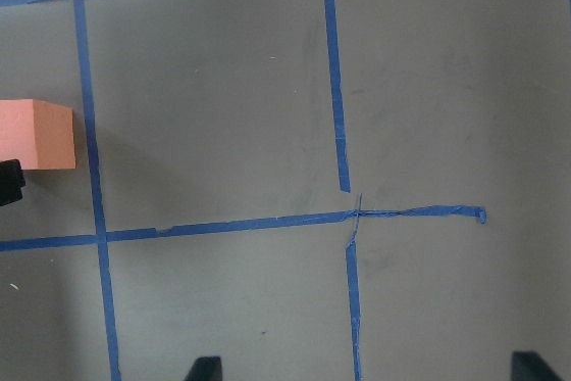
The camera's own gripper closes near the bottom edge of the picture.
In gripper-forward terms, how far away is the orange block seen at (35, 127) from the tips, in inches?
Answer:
9.8 inches
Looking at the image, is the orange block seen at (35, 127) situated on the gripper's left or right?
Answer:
Left
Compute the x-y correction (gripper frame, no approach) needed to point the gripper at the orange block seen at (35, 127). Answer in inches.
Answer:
10.4 inches left; 3.5 inches up
